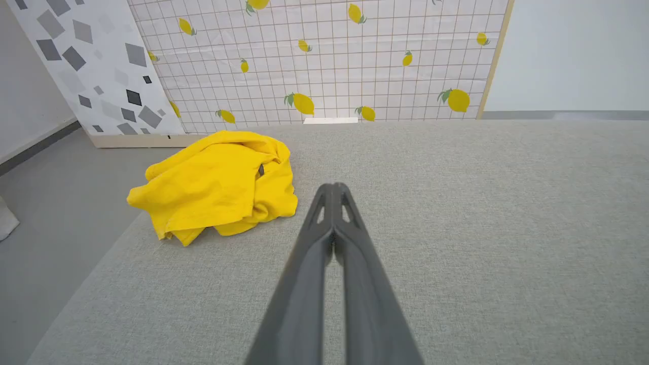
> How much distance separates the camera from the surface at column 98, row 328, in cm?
21.4 cm
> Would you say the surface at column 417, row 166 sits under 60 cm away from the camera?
Yep
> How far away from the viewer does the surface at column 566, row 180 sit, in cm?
28.6 cm
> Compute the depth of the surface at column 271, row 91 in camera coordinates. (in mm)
951 mm
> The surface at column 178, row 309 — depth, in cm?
21.8 cm
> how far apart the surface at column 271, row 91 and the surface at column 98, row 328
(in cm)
86.8 cm
